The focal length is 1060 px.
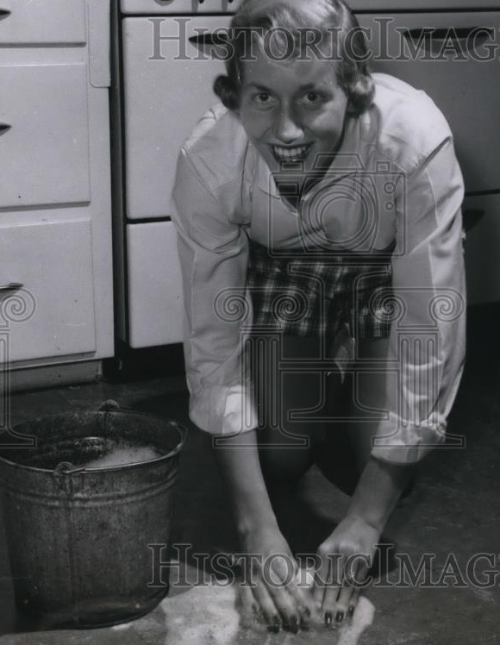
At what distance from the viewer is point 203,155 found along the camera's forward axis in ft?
4.13

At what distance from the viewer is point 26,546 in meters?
1.24

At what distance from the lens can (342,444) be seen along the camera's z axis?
131 cm

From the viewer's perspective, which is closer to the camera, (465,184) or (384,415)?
(384,415)

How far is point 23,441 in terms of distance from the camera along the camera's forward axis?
50.7 inches

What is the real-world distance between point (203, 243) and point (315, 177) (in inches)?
6.2

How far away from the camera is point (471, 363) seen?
1.35 m

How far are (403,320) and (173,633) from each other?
0.45 m

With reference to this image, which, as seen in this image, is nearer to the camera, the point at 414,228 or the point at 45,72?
the point at 414,228

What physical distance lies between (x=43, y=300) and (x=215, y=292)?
1.28ft

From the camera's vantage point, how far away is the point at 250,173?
4.06ft

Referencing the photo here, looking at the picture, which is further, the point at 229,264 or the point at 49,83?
the point at 49,83

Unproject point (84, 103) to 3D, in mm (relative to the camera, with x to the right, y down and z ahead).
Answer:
(-252, -334, 1608)

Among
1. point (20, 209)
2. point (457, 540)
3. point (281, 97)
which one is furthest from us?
point (20, 209)

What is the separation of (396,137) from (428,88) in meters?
0.12

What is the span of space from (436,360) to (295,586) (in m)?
0.31

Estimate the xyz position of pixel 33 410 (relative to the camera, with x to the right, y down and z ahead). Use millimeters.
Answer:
(-272, 110, 1331)

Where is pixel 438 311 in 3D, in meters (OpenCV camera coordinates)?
(0.22, -0.01, 1.25)

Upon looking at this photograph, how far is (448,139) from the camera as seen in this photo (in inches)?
48.6

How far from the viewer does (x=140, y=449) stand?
1321mm

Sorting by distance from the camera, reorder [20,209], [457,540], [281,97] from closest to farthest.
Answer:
[281,97] → [457,540] → [20,209]

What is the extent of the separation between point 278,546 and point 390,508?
0.51ft

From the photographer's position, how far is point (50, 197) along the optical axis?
64.4 inches
